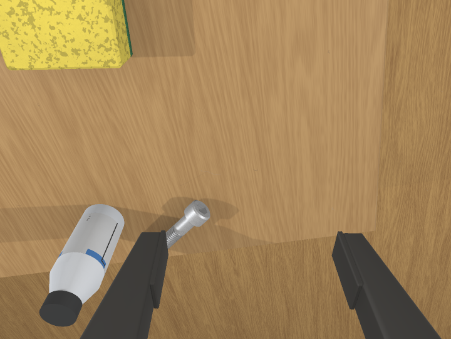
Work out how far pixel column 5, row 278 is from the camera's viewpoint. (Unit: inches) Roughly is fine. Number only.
54

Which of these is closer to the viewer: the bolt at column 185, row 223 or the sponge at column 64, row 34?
sponge

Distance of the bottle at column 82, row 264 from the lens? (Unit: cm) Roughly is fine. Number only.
30

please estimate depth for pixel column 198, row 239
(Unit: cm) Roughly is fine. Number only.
40

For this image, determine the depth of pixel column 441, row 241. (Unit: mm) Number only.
1242

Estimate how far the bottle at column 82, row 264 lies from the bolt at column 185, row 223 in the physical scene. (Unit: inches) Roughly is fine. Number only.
4

